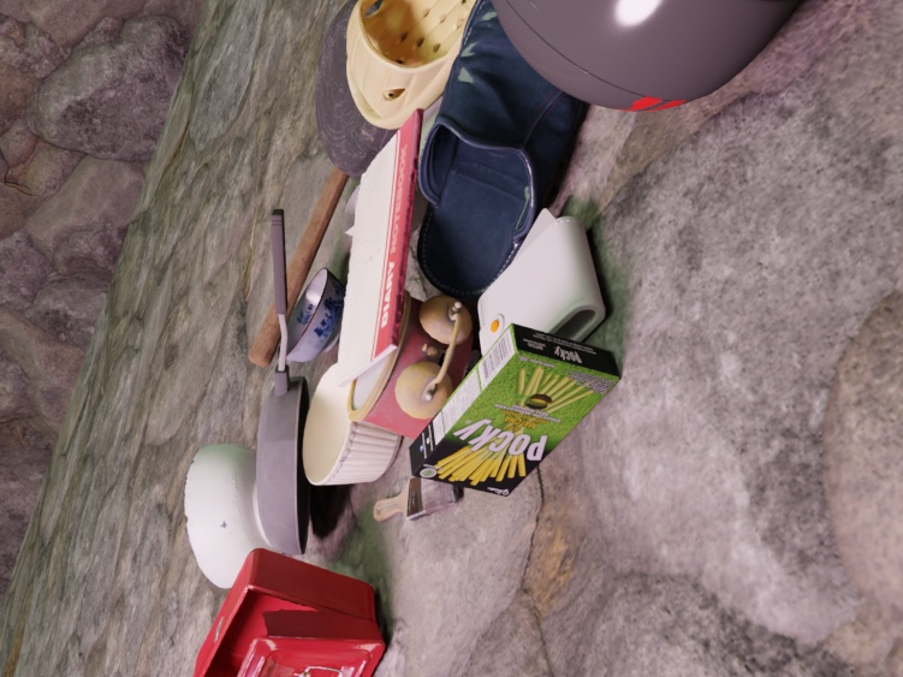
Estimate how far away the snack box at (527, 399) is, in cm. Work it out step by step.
Edges: (414, 476), (611, 353)
Real span ≈ 16.2 cm
Span in pixels = √((611 − 414)² + (476 − 353)²) = 232 px
Focal length ≈ 1100 px
Distance = focal length × real span / span in pixels = 1100 × 16.2 / 232 = 76.8 cm
